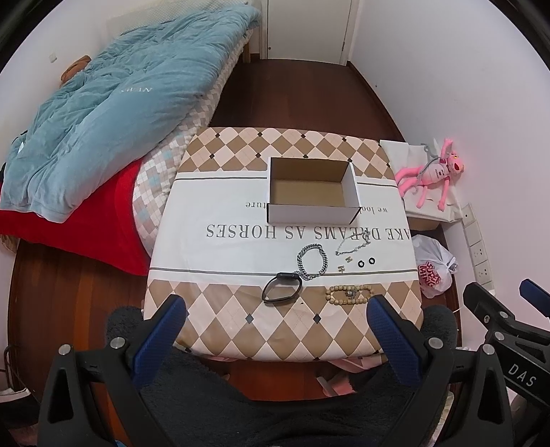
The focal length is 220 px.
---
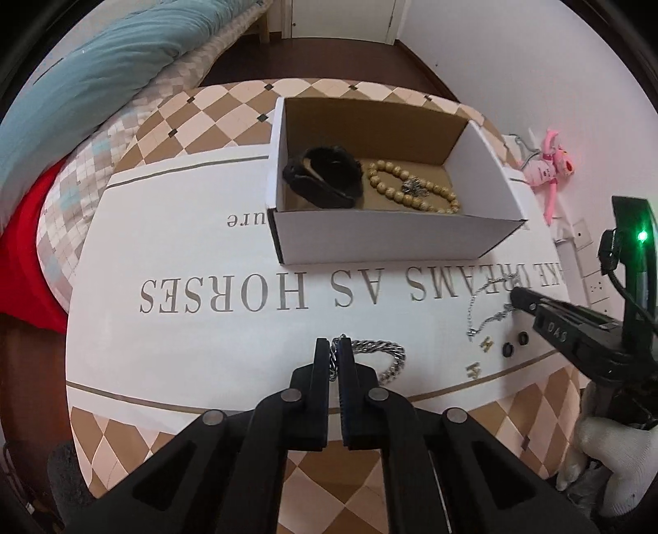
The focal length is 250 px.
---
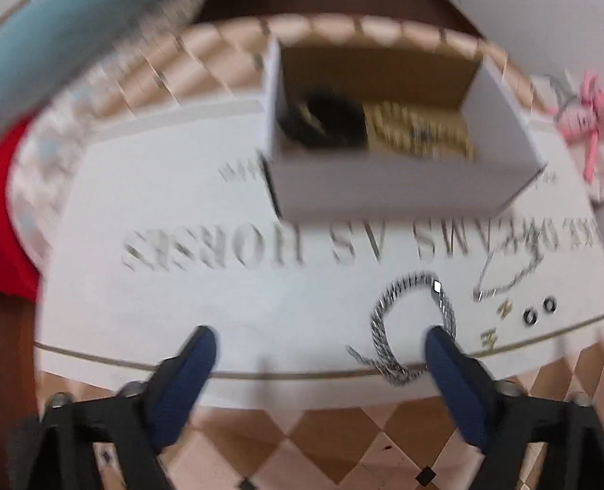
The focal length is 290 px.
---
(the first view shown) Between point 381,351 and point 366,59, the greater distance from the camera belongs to point 366,59.
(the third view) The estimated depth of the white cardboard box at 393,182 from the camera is 161 mm.
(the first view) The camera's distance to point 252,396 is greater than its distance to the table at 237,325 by 258 mm.
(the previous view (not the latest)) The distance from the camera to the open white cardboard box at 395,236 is 157 mm.
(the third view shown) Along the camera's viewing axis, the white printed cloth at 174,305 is 185 mm out.
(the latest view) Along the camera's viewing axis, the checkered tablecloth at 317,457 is 147 mm out.
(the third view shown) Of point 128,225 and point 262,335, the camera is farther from point 128,225.
